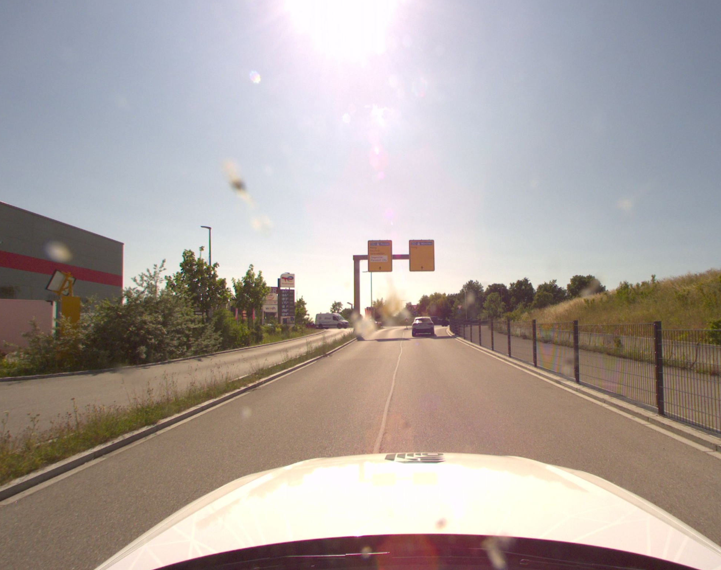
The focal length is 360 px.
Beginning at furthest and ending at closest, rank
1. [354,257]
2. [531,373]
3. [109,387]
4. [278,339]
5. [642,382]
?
1. [354,257]
2. [278,339]
3. [109,387]
4. [531,373]
5. [642,382]

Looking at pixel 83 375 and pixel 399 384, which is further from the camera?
pixel 83 375

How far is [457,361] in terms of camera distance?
39.4 feet

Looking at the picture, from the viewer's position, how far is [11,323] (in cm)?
1461

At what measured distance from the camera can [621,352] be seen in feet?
39.5

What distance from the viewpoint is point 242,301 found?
1043 inches

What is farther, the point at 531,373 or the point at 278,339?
the point at 278,339

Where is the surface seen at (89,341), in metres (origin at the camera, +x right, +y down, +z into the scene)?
(-9.61, 2.08, 14.29)

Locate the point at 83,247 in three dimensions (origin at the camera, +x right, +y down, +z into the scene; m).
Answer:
(-22.00, -2.82, 32.83)

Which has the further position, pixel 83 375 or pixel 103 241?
pixel 103 241

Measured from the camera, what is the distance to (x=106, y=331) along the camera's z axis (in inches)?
541

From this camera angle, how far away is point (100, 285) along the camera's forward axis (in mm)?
34225

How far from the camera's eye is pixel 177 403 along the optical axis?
21.4 ft

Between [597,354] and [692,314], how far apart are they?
724 cm

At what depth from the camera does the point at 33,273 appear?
28375 mm

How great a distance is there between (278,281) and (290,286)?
1.28 metres

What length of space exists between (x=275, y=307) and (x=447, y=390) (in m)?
31.1

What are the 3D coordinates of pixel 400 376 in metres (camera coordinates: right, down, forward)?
(1.11, 2.40, 9.26)

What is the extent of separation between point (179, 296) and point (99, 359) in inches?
149

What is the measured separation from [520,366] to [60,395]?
1138 centimetres

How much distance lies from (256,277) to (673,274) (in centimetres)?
2965

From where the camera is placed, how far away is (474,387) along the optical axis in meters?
7.40

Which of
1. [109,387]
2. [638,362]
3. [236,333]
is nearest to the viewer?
[109,387]
